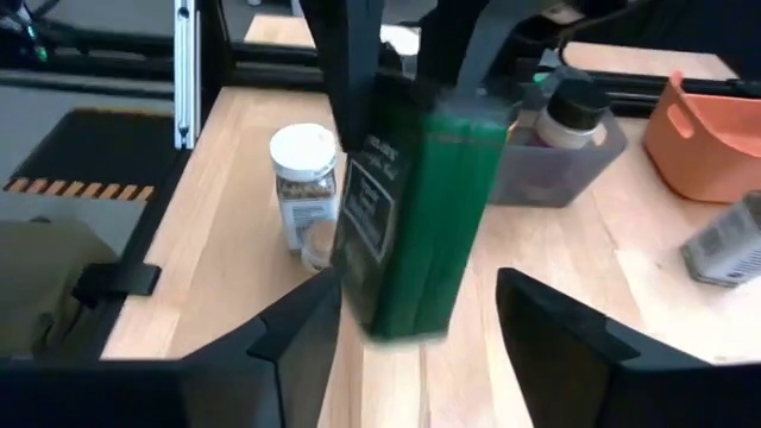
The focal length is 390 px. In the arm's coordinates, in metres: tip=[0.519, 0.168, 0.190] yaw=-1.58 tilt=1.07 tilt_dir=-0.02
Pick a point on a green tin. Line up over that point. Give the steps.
Green tin: pixel (416, 214)
Going straight down, the gripper lands at: (420, 283)
Offset right in the picture ≈ -0.002 m
Offset up in the picture ≈ 0.010 m
Picture right, in the arm's axes = (cos(yaw), sin(yaw)) = (cos(-1.58), sin(-1.58)) = (-0.009, -1.000)
Picture up, in the arm's axes = (-sin(yaw), cos(yaw)) = (1.000, -0.009)
Move = offset right × picture right + offset up × picture up = -0.002 × (-0.009, -1.000) + 0.010 × (1.000, -0.009) = (0.010, 0.002) m
Goal = tip + move = (0.519, 0.168) + (0.010, 0.002) = (0.529, 0.170) m
Length of the move = √(0.010² + 0.002²) = 0.010 m
Lined up before the move (within 0.02 m)? 0.010 < 0.02, so yes
